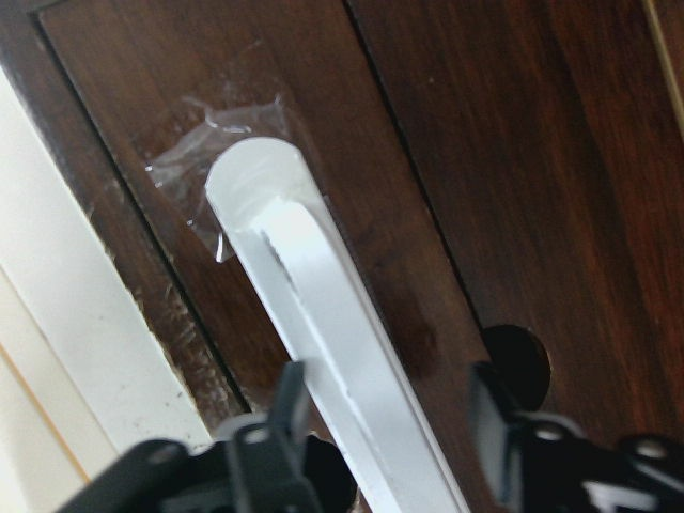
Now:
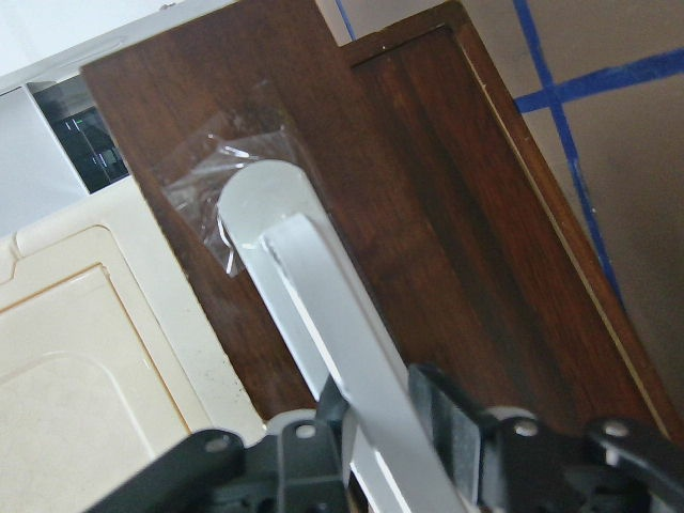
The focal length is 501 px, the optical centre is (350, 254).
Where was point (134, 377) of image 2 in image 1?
[6, 434]
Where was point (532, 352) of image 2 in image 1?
[643, 384]
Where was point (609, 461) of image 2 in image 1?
on the gripper
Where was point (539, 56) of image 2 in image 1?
out of view
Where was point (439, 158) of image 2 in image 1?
[550, 70]
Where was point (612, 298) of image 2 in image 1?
out of view
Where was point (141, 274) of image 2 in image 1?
[10, 253]
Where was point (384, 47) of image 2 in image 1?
out of view
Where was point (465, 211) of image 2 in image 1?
[579, 164]
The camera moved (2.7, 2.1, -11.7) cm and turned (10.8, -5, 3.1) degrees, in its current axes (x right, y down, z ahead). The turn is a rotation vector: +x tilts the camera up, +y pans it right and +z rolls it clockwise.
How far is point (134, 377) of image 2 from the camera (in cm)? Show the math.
In image 1: (6, 434)
Lens distortion: small
With the camera's turn undone = (6, 434) rotated by (-10.8, 5, -3.1) degrees = (52, 554)
Parallax in y = 554 − 377 = 177 px
Pixels from centre = 554 − 254 = 300 px
Depth = (focal length × move down − pixels from centre × move ahead) / parallax = (501 × 2.1 − 300 × (-11.7)) / 177 = (1052.1 − (-3510)) / 177 = 4562.1 / 177 = 25.8 cm
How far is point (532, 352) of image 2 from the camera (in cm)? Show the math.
In image 1: (643, 384)
Lens distortion: small
With the camera's turn undone = (643, 384) rotated by (-10.8, 5, -3.1) degrees = (739, 483)
Parallax in x = 739 − 532 = 207 px
Pixels from centre = 739 − 350 = 389 px
Depth = (focal length × move right − pixels from centre × move ahead) / parallax = (501 × 2.7 − 389 × (-11.7)) / 207 = (1352.7 − (-4551.3)) / 207 = 5904 / 207 = 28.5 cm
